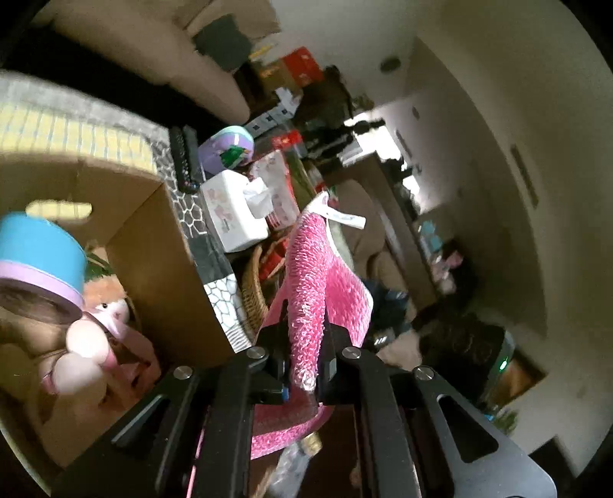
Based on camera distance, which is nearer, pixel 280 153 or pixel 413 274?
pixel 280 153

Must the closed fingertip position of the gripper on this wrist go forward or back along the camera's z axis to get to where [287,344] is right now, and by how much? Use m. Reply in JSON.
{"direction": "back", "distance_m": 0.042}

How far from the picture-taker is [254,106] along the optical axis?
3.982ft

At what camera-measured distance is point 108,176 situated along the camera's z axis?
0.133 meters

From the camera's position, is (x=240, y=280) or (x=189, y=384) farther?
(x=240, y=280)

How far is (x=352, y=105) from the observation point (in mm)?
2158

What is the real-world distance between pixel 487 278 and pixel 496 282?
0.149 meters

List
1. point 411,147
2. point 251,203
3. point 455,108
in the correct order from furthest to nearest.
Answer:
point 411,147 → point 455,108 → point 251,203

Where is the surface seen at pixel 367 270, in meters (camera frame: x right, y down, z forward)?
(0.464, 0.169, 1.703)

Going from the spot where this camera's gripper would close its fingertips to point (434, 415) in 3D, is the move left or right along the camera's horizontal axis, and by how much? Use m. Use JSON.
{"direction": "right", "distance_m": 0.036}

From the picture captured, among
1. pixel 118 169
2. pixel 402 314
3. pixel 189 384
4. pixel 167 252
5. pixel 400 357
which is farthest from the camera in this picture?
pixel 402 314

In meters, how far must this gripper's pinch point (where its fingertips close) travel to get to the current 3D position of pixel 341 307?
0.023

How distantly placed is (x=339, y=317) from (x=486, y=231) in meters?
3.062

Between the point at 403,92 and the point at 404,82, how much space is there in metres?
0.249

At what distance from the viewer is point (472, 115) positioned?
1727 millimetres

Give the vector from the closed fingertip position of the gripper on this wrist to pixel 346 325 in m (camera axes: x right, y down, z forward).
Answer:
(0.025, 0.011, 0.003)

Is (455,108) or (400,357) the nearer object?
(400,357)

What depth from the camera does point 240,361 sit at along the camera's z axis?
74 mm

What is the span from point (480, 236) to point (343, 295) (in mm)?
3153

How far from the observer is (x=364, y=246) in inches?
66.43

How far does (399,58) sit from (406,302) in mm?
2721

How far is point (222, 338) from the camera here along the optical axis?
0.610ft

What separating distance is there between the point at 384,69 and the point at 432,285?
2529mm

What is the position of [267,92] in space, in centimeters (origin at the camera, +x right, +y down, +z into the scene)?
(-22.5, -93.7, 120.0)

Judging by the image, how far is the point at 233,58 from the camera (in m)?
0.991

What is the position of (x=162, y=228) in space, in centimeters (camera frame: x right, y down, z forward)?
(-12.8, -1.8, 18.6)

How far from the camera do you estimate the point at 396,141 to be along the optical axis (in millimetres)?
3226
